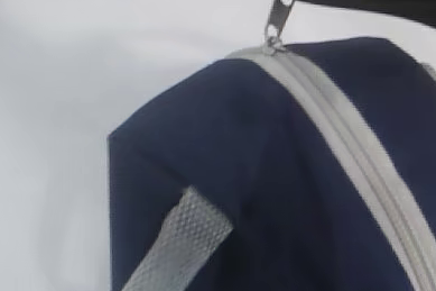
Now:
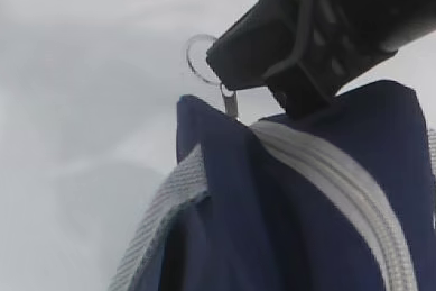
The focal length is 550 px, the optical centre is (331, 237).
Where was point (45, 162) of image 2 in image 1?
[55, 184]
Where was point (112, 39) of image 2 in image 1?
[149, 69]
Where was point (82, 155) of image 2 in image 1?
[96, 182]
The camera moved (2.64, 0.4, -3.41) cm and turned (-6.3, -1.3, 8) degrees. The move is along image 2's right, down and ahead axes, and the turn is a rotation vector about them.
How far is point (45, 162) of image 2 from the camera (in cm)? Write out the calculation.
In image 1: (55, 184)
Lens distortion: small
Without the rotation = (55, 184) rotated by (6.3, 1.3, -8) degrees = (58, 162)
Disparity in x = 58 - 45 = 13 px
Pixels from centre = 58 - 331 = -273 px
Depth = (focal length * move right - pixels from centre * move ahead) / disparity = (550 * 2.64 - (-273) * (-3.41)) / 13 = (1452 - 930.93) / 13 = 521.07 / 13 = 40.1 cm
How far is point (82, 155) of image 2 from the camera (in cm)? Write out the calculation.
In image 1: (96, 182)
Lens distortion: small
Without the rotation = (96, 182) rotated by (6.3, 1.3, -8) degrees = (98, 154)
Disparity in x = 98 - 82 = 16 px
Pixels from centre = 98 - 331 = -233 px
Depth = (focal length * move right - pixels from centre * move ahead) / disparity = (550 * 2.64 - (-233) * (-3.41)) / 16 = (1452 - 794.53) / 16 = 657.47 / 16 = 41.1 cm
